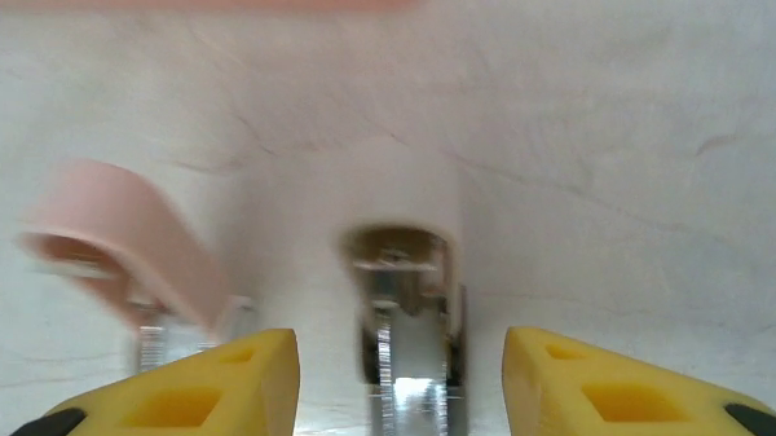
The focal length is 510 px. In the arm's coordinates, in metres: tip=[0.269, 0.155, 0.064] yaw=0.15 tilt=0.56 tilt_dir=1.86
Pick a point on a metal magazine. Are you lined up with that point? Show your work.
Metal magazine: at (405, 357)
Where the gripper would land: (408, 323)
Error right in the picture: about -0.001 m
Error up in the picture: about -0.009 m
Picture right, in the arm's axes = (cos(yaw), sin(yaw)) = (cos(0.15), sin(0.15)) = (0.989, 0.149)
Picture up, in the arm's axes = (-sin(yaw), cos(yaw)) = (-0.149, 0.989)
Move = error right * picture right + error up * picture up = -0.001 * (0.989, 0.149) + (-0.009) * (-0.149, 0.989) = (0.000, -0.009) m
Target = tip + move = (0.269, 0.155) + (0.000, -0.009) = (0.269, 0.146) m
Length of the move = sqrt(0.000^2 + (-0.009)^2) = 0.009 m
Lined up (within 0.02 m)? 0.009 < 0.02, so yes
